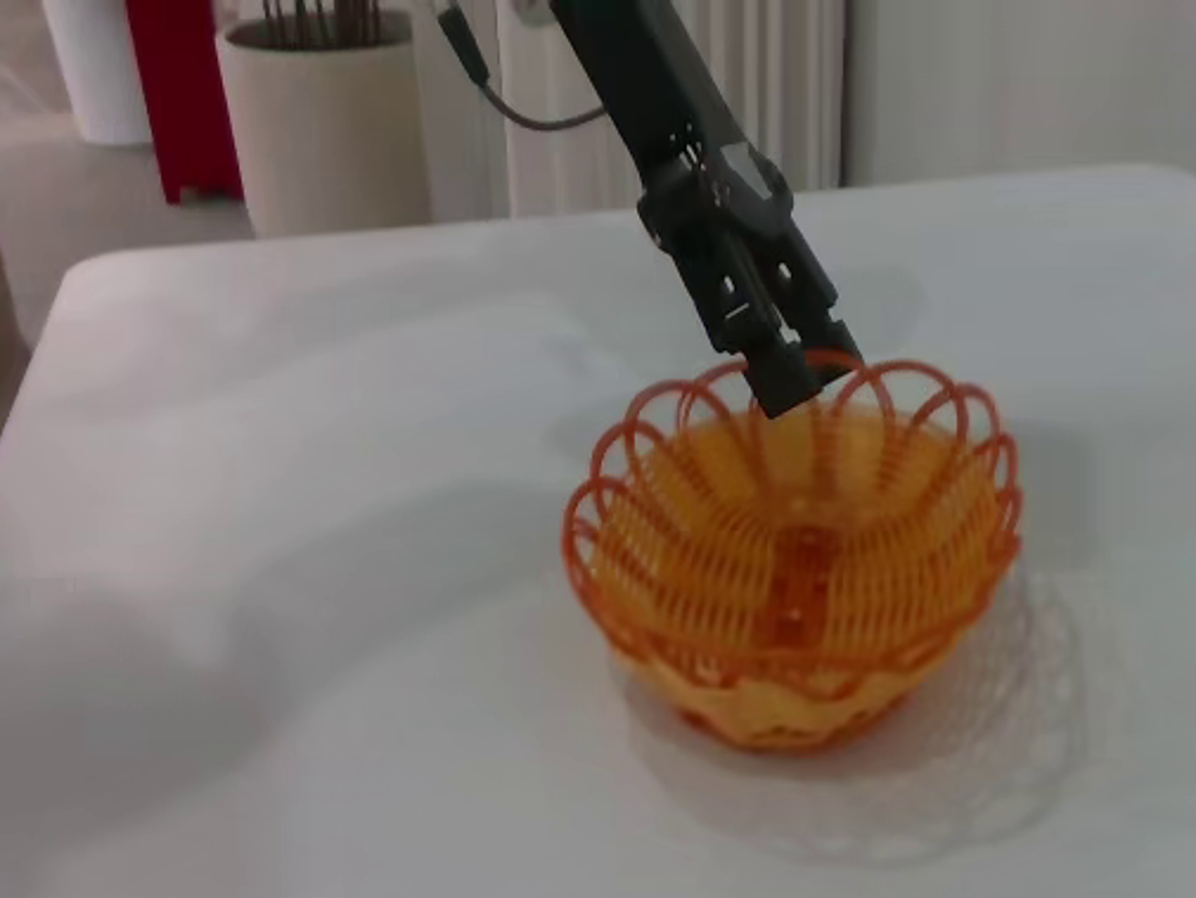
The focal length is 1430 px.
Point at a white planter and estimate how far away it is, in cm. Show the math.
Location: (325, 114)
Opposite edges: (233, 133), (417, 114)
Span in the image = sqrt((417 - 233)^2 + (133 - 114)^2) = 185 px
Actual span ≈ 24.4 cm
Distance = focal length * actual span / span in the image = 1430 * 24.4 / 185 = 188.6 cm
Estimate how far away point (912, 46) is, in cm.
159.5
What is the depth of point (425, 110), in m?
2.060
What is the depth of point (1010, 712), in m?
0.378
